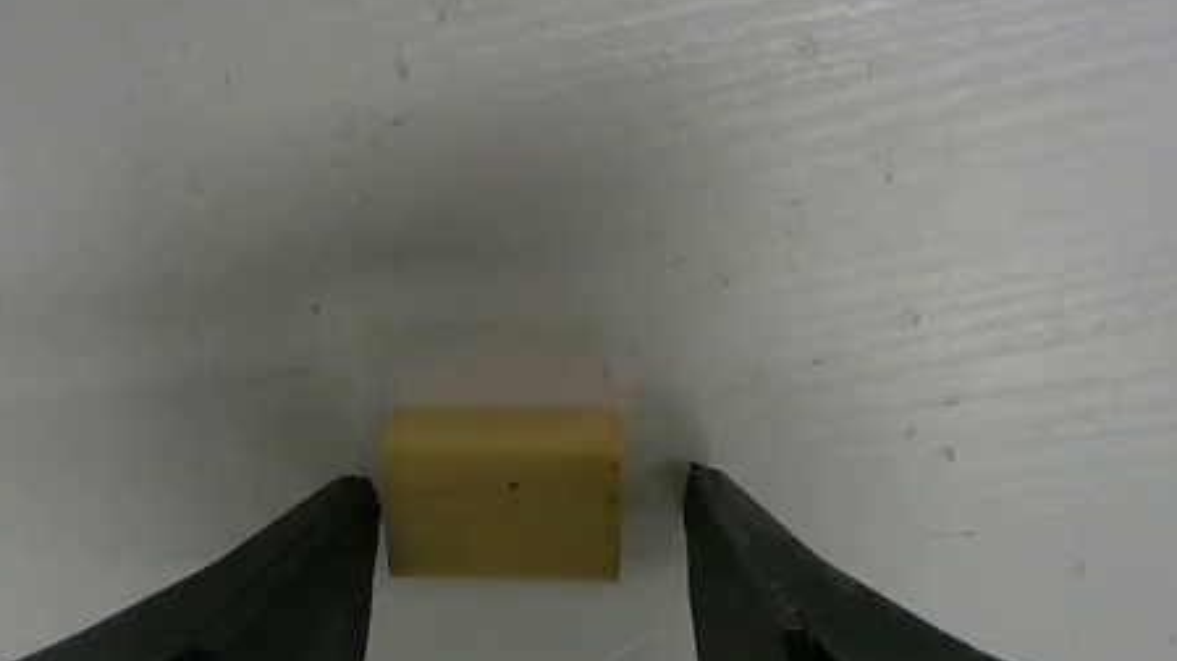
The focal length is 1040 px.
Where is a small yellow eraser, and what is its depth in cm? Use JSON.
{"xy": [494, 489], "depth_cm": 13.9}
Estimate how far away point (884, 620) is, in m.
0.089
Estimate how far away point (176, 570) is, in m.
0.158
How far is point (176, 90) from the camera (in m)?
0.130
